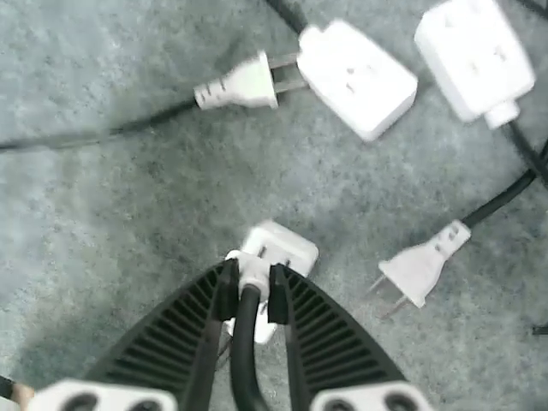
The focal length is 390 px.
How far is it from the spot at column 225, row 247 over to the spot at column 181, row 341 in millimetres?
The 3D distance between the spot at column 225, row 247 and the spot at column 181, row 341 comes to 105 mm.
Let me know the depth of the spot at column 126, row 217. Use millimetres.
The camera is separated from the spot at column 126, row 217 by 203 mm.
Depth reading at the spot at column 261, row 242 in millimetres?
The camera sees the spot at column 261, row 242 at a depth of 171 mm.
Depth ordering question: the spot at column 181, row 341 in front of the spot at column 246, row 217 relative to the camera? Answer yes or no.
yes
Is it the spot at column 319, row 376 or the spot at column 499, row 245 that's farther from the camera?
Looking at the spot at column 319, row 376 and the spot at column 499, row 245, the one further back is the spot at column 499, row 245.
From the camera's point of view, is the spot at column 225, row 247 more than 110 mm away? Answer yes or no.
yes
What is the direct line distance between the spot at column 246, row 217 and the spot at column 126, row 217 in millimetres?
The estimated distance from the spot at column 126, row 217 to the spot at column 246, row 217 is 64 mm.
